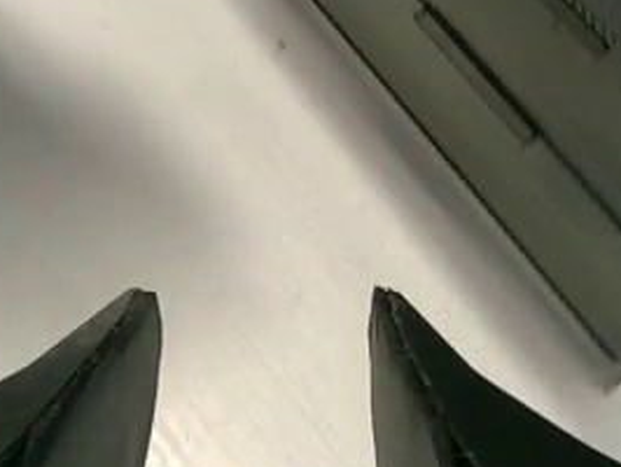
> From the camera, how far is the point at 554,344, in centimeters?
36.9 centimeters.
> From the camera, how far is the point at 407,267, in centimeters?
36.7 centimeters.
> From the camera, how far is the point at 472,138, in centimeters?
37.1 centimeters.
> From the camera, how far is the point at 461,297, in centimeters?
36.7 centimeters.
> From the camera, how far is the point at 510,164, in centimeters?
36.1 centimeters.
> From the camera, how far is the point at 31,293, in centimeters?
31.7 centimeters.
